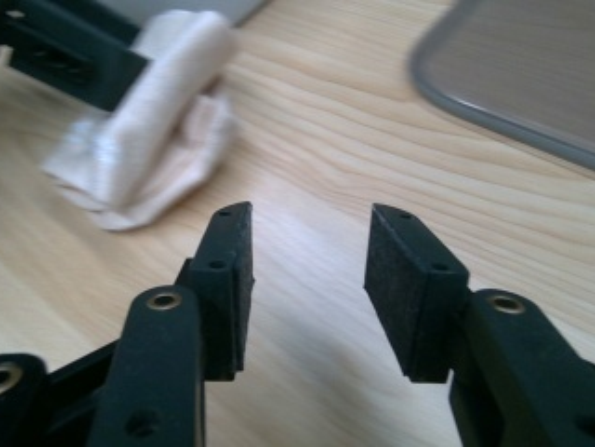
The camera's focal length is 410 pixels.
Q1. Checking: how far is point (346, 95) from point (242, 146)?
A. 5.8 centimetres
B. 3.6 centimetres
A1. A

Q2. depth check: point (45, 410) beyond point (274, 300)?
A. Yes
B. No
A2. B

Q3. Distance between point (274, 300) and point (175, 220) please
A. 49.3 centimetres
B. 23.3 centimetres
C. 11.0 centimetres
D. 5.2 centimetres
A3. D

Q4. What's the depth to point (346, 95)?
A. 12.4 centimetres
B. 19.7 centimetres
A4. B

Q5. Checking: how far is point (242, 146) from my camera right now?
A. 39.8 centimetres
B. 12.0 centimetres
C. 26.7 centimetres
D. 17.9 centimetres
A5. D

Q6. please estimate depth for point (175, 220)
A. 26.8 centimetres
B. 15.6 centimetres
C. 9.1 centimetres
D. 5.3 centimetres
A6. B

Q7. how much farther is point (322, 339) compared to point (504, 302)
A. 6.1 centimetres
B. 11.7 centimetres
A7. A

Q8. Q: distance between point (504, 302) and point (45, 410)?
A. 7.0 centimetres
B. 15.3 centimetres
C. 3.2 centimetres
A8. A

